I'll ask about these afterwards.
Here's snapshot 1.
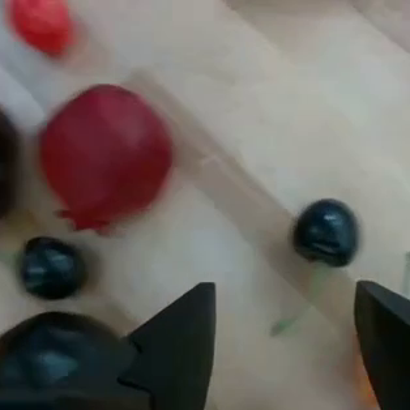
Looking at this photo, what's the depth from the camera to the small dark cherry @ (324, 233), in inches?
5.8 inches
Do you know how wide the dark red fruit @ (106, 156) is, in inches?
1.7 inches
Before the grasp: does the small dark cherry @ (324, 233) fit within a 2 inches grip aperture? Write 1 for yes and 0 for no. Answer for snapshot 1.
1
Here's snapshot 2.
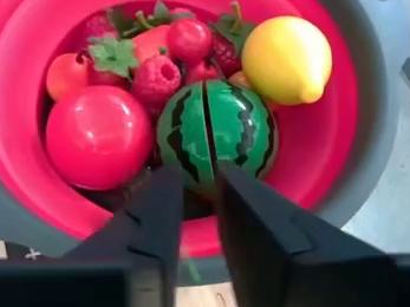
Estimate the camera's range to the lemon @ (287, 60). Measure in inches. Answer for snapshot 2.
7.2 inches
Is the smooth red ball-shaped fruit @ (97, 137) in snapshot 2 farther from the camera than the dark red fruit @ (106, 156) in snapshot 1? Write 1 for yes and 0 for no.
1
